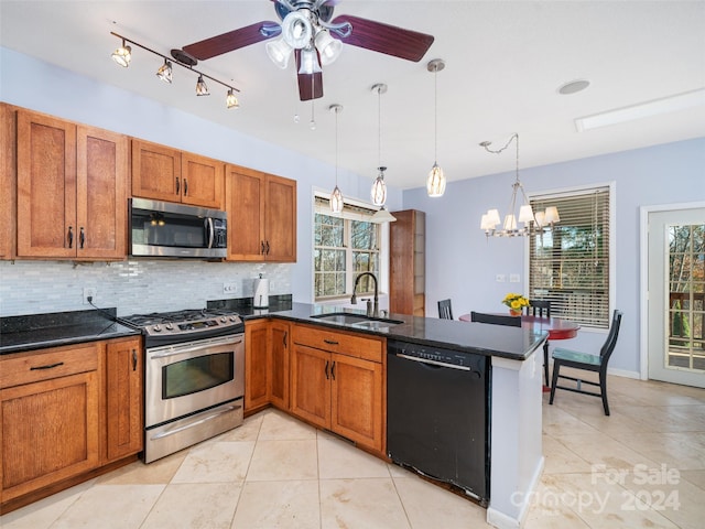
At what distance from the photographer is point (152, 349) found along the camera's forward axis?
7.24 ft

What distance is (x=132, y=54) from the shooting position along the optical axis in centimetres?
220

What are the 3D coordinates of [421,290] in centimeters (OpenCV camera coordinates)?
(119, 45, 565)

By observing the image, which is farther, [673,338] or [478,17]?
[673,338]

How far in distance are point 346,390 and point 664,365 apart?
4025 mm

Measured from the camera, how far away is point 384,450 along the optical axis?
2176 mm

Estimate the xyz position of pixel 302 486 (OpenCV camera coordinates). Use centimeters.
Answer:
(-31, 137, 202)

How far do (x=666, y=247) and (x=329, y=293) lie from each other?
4179mm

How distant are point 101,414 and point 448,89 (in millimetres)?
3360

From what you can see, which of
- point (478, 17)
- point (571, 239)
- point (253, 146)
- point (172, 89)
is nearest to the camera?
point (478, 17)

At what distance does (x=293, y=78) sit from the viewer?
8.19 ft

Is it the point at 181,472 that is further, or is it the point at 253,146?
the point at 253,146

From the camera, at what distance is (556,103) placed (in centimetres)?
284

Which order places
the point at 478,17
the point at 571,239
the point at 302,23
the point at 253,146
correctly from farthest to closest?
the point at 571,239 > the point at 253,146 > the point at 478,17 > the point at 302,23

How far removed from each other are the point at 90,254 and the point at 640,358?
18.7ft

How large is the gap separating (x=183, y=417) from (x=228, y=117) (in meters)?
2.66

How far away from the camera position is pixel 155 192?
8.38 feet

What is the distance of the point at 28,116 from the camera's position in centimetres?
200

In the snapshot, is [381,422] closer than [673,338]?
Yes

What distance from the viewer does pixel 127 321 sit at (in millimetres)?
2443

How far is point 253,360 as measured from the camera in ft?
9.51

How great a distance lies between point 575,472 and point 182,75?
3936 mm

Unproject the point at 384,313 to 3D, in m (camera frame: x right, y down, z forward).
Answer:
(0.29, 0.44, 2.90)
